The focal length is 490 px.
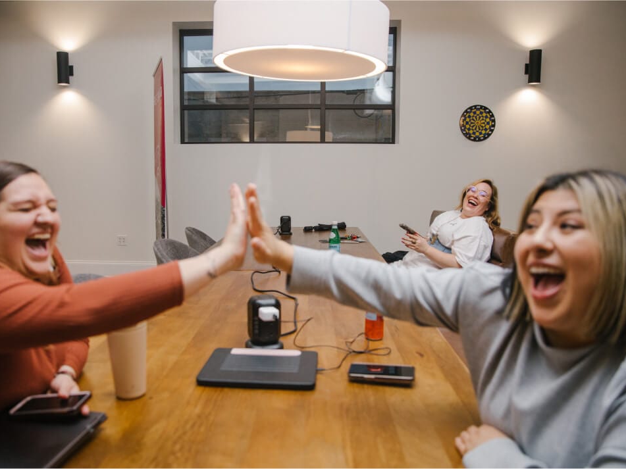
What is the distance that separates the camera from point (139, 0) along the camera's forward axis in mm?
5097

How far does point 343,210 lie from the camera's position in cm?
532

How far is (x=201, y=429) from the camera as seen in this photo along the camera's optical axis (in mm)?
984

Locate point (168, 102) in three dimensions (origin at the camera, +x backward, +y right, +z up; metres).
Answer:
(-5.14, -1.52, 1.40)

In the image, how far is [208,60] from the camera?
5380mm

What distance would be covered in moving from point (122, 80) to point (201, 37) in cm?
97

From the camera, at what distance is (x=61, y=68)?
5029 millimetres

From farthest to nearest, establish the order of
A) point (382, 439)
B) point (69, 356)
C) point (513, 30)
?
point (513, 30) → point (69, 356) → point (382, 439)

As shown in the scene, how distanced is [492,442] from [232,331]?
856 mm

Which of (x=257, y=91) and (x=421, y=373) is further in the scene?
(x=257, y=91)

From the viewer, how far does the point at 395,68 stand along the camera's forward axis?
5261 mm

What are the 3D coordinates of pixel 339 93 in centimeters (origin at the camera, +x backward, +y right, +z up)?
(-530, 29, 152)

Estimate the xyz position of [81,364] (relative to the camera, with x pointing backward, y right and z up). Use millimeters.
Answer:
(-1200, -575, -323)

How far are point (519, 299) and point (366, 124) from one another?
15.1 ft

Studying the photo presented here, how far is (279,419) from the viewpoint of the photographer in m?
1.03

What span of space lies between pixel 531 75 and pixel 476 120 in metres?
0.66

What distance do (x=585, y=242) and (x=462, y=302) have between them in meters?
0.28

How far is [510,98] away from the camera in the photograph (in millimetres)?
5126

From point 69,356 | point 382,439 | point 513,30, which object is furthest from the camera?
point 513,30

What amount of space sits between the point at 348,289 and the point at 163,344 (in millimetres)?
641

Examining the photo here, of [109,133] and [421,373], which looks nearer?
[421,373]

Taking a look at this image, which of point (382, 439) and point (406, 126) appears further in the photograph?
point (406, 126)

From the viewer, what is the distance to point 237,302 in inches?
72.3
